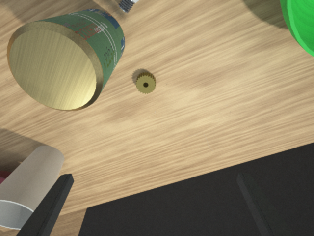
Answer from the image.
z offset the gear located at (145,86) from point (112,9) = 43 mm
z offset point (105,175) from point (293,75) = 118 mm
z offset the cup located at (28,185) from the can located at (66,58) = 135 mm
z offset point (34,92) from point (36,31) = 23 mm
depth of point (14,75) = 129 mm
